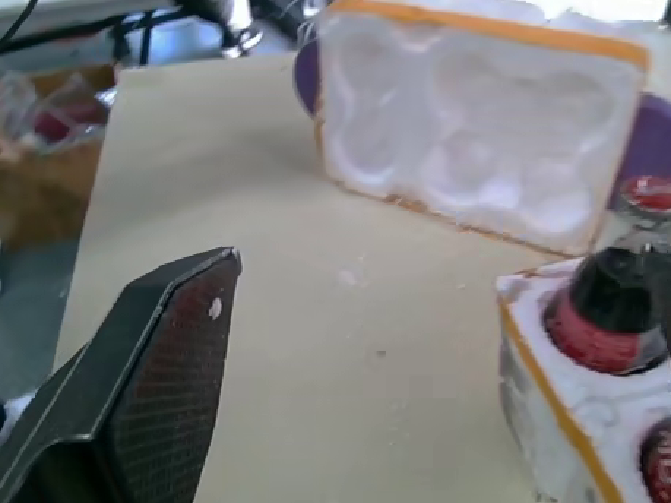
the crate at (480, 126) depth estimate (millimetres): 446
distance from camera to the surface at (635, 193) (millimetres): 248
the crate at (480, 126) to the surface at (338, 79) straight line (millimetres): 125
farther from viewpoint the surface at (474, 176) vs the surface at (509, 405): surface at (474, 176)
